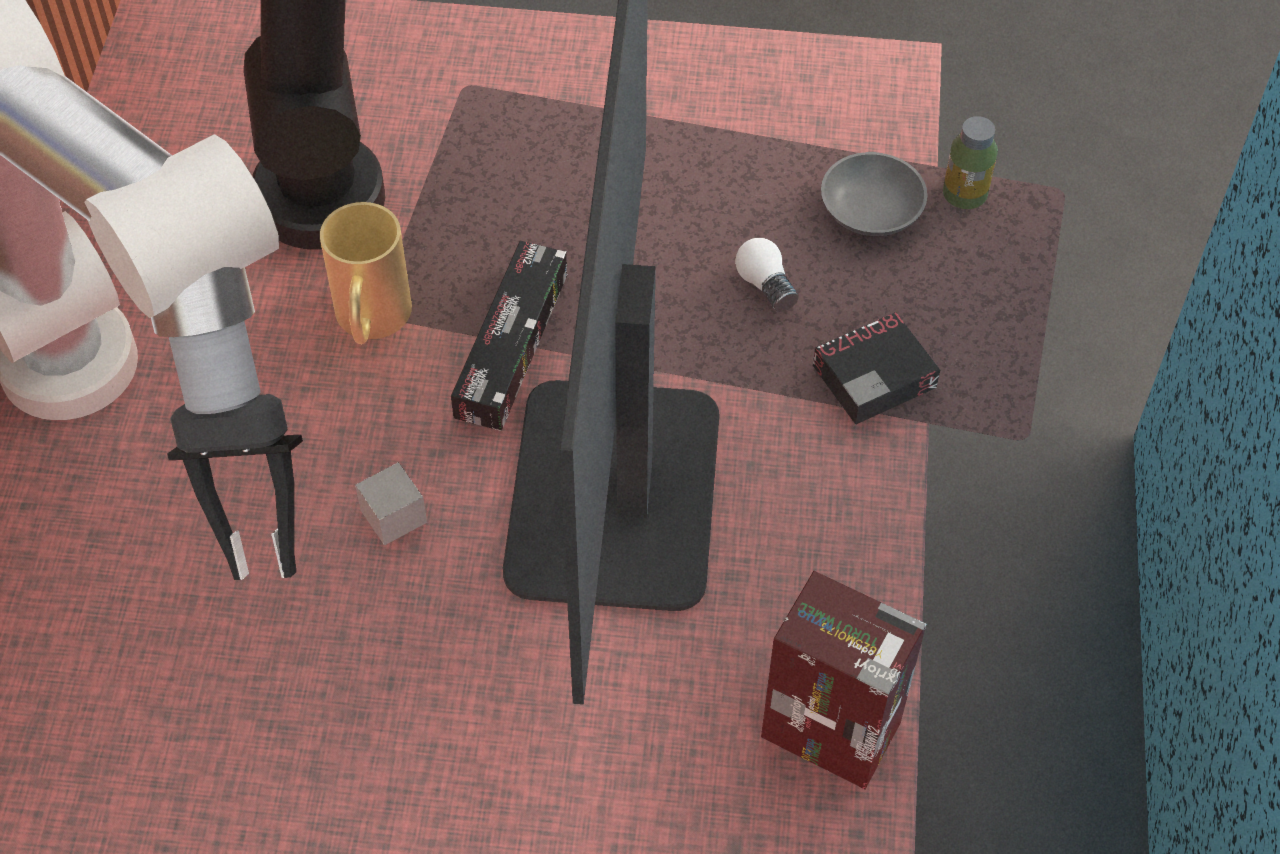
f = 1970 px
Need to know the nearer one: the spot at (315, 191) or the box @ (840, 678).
box @ (840, 678)
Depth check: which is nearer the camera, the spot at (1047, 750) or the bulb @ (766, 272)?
bulb @ (766, 272)
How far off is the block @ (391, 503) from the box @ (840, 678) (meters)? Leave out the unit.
0.43
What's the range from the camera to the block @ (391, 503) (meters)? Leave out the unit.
1.63
